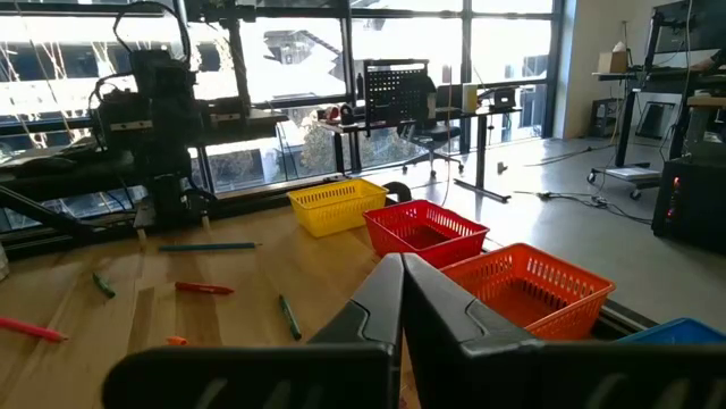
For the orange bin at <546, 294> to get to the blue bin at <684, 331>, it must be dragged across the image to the right.
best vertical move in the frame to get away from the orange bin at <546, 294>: up
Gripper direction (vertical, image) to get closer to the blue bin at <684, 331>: down.
